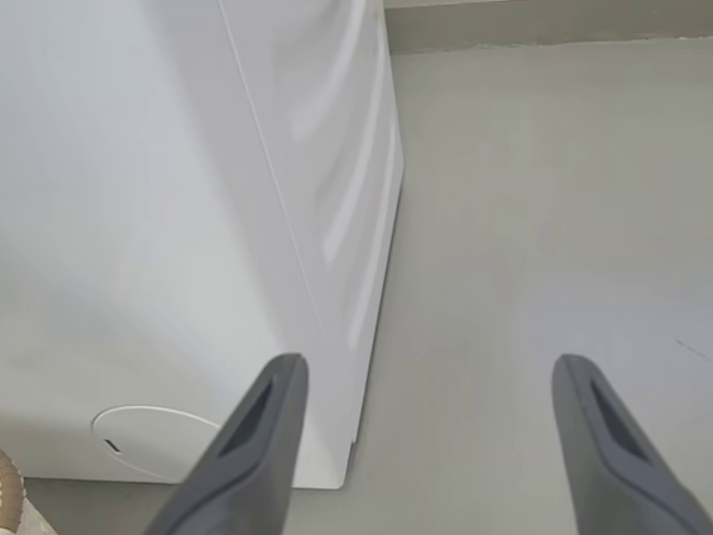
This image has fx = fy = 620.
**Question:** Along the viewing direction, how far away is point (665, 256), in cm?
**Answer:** 56.7 centimetres

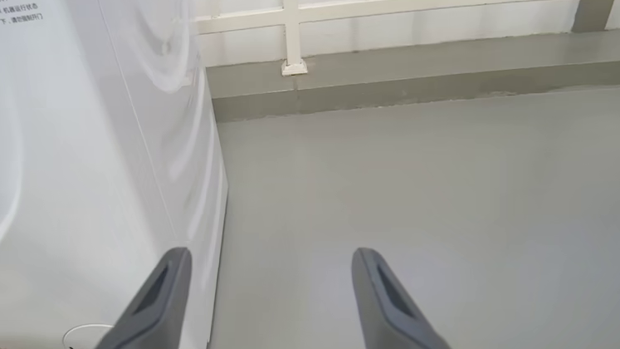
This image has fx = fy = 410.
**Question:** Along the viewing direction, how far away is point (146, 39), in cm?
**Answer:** 38.1 centimetres

